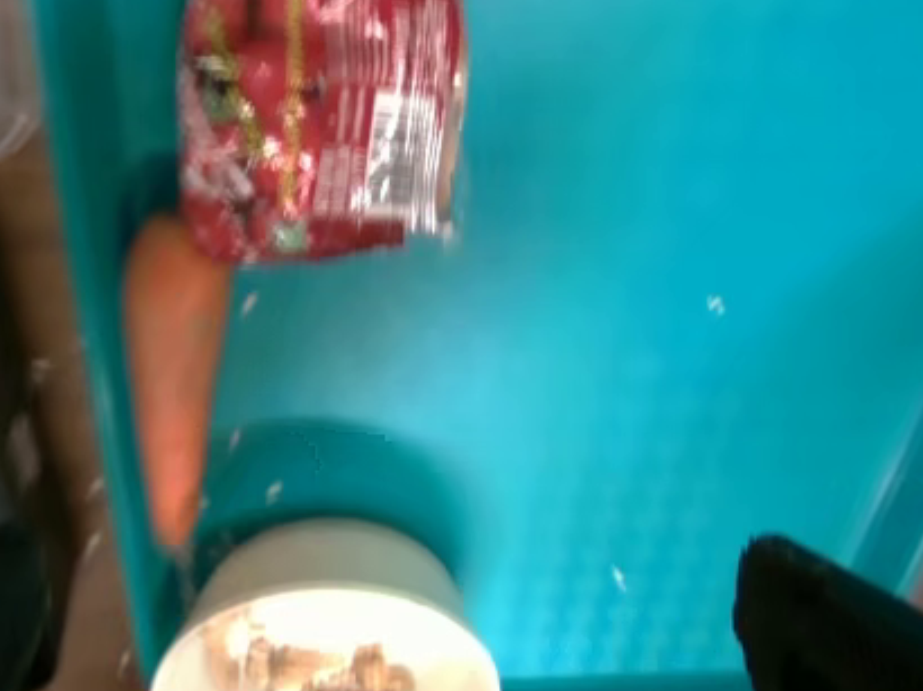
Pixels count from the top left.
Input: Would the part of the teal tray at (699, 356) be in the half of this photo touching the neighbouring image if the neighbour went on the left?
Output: No.
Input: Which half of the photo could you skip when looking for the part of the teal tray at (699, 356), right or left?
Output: Left.
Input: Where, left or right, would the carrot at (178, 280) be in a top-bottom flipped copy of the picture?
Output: Left.
